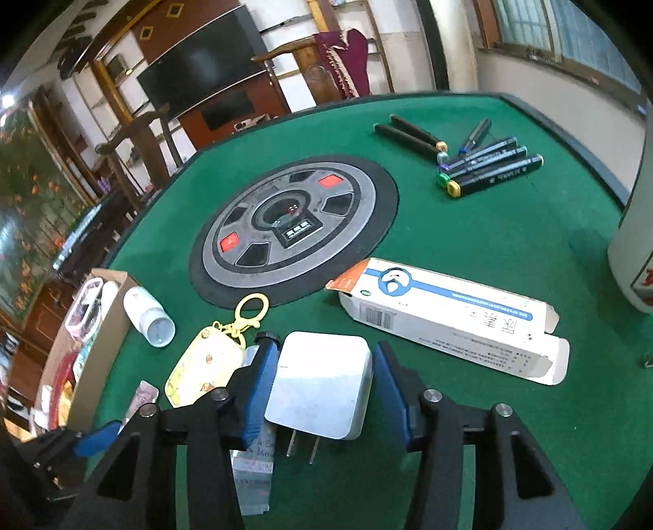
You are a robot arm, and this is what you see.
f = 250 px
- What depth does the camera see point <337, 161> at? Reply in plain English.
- Maybe 283 mm.
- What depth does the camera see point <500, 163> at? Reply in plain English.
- Maybe 183 mm.
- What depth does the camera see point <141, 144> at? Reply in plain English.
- Maybe 607 mm.
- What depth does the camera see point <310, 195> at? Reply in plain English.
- Maybe 249 mm.
